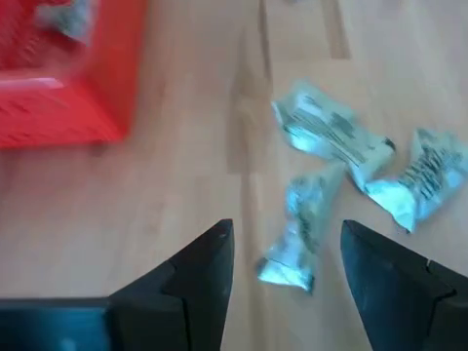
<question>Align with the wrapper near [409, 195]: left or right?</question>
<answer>The answer is right.</answer>
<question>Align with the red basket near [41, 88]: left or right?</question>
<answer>The answer is left.</answer>
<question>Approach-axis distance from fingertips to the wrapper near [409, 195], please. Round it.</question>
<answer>Approx. 0.02 m.</answer>
